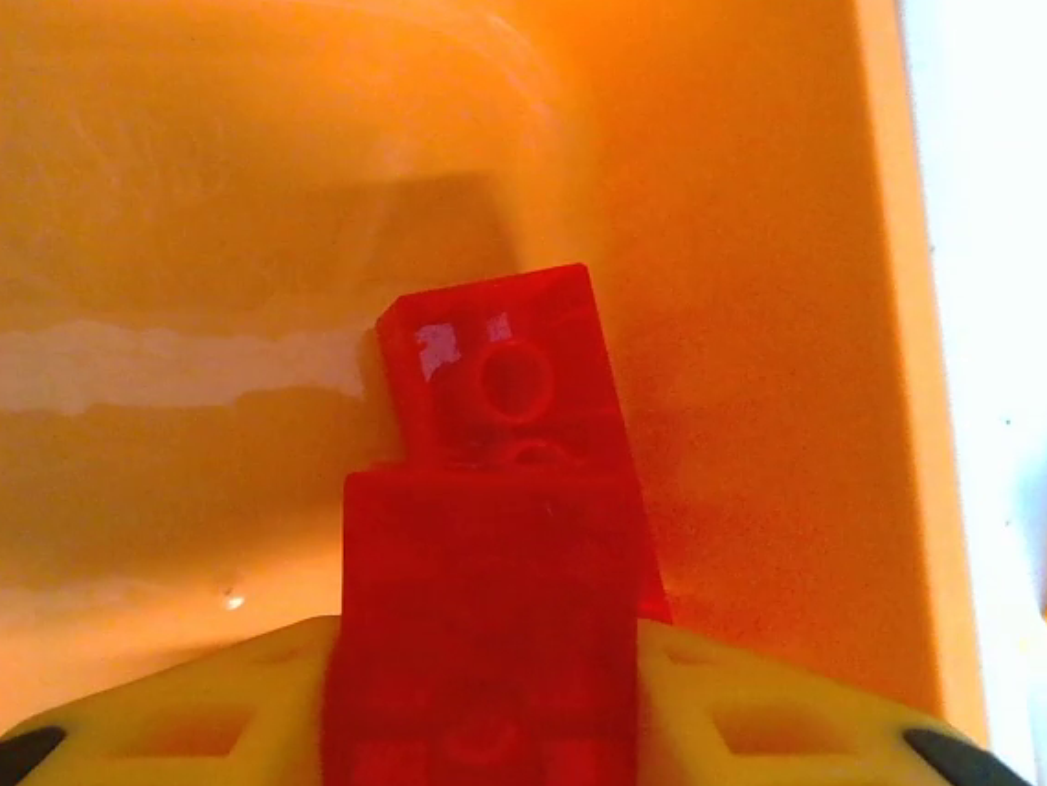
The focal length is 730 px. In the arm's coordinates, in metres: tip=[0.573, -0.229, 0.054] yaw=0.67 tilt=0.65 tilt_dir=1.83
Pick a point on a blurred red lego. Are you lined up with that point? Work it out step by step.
Blurred red lego: pixel (491, 623)
Where the gripper would land if lowered vertically: (479, 652)
Error right in the image ≈ -0.003 m
Error up in the image ≈ 0.007 m
Image right, in the arm's axes = (cos(yaw), sin(yaw)) = (cos(0.67), sin(0.67)) = (0.784, 0.621)
Image up, in the arm's axes = (-sin(yaw), cos(yaw)) = (-0.621, 0.784)
Move = error right * image right + error up * image up = -0.003 * (0.784, 0.621) + 0.007 * (-0.621, 0.784) = (-0.007, 0.004) m
New position = tip + move = (0.573, -0.229) + (-0.007, 0.004) = (0.566, -0.225) m
Length of the move = sqrt((-0.007)^2 + 0.004^2) = 0.008 m
Lined up (within 0.02 m)? 0.008 < 0.02, so yes
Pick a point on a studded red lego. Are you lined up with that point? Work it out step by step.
Studded red lego: pixel (500, 375)
Where the gripper would land if lowered vertically: (479, 652)
Error right in the image ≈ 0.007 m
Error up in the image ≈ 0.038 m
Image right, in the arm's axes = (cos(yaw), sin(yaw)) = (cos(0.67), sin(0.67)) = (0.784, 0.621)
Image up, in the arm's axes = (-sin(yaw), cos(yaw)) = (-0.621, 0.784)
Move = error right * image right + error up * image up = 0.007 * (0.784, 0.621) + 0.038 * (-0.621, 0.784) = (-0.018, 0.034) m
New position = tip + move = (0.573, -0.229) + (-0.018, 0.034) = (0.555, -0.195) m
Length of the move = sqrt((-0.018)^2 + 0.034^2) = 0.038 m
Lined up (within 0.02 m)? 0.038 >= 0.02, so no
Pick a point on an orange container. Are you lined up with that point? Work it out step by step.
Orange container: pixel (160, 219)
Where the gripper would land if lowered vertically: (479, 652)
Error right in the image ≈ -0.045 m
Error up in the image ≈ 0.066 m
Image right, in the arm's axes = (cos(yaw), sin(yaw)) = (cos(0.67), sin(0.67)) = (0.784, 0.621)
Image up, in the arm's axes = (-sin(yaw), cos(yaw)) = (-0.621, 0.784)
Move = error right * image right + error up * image up = -0.045 * (0.784, 0.621) + 0.066 * (-0.621, 0.784) = (-0.076, 0.024) m
New position = tip + move = (0.573, -0.229) + (-0.076, 0.024) = (0.497, -0.205) m
Length of the move = sqrt((-0.076)^2 + 0.024^2) = 0.080 m
Lined up (within 0.02 m)? 0.080 >= 0.02, so no
